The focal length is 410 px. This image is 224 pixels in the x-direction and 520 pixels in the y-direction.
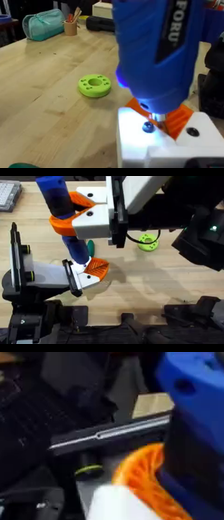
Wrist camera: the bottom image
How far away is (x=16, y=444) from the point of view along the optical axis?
34.97 inches

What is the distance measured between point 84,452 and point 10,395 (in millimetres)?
807

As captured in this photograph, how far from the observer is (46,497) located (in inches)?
16.60

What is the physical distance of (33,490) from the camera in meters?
0.434

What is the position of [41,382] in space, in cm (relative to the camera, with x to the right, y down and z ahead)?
(-16.5, -13.2, 107.0)

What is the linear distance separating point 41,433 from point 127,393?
87.3cm

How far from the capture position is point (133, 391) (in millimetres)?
1740

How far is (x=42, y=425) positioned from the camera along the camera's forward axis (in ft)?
2.998

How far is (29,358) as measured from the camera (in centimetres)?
150.8

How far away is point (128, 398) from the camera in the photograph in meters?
1.729

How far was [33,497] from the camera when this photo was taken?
0.425 meters

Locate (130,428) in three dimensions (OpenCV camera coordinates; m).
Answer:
(0.014, -0.006, 0.301)

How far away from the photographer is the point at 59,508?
0.403 metres

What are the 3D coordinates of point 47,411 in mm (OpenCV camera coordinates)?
(-136, -54, 954)
